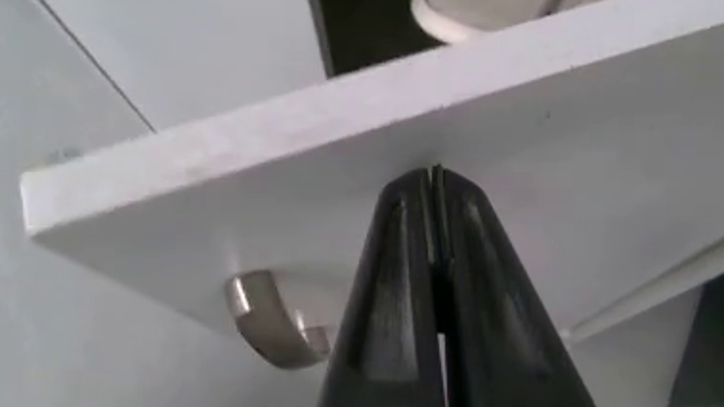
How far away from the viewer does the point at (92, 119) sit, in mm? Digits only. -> 1044
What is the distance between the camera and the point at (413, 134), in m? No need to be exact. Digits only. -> 0.17
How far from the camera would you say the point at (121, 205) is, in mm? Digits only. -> 167
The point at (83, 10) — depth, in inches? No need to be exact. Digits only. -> 22
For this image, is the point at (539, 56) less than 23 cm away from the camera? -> Yes.
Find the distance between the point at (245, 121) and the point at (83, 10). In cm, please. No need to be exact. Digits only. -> 47
